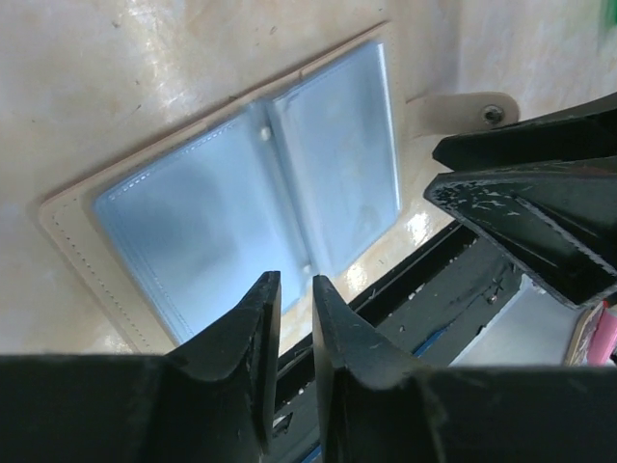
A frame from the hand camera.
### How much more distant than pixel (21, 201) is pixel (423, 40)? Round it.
About 3 inches.

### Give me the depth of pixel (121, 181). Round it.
About 5 inches.

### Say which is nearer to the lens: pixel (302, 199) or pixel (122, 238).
Pixel (122, 238).

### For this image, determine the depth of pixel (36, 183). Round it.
About 5 inches.

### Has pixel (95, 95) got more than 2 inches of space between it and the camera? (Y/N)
Y.

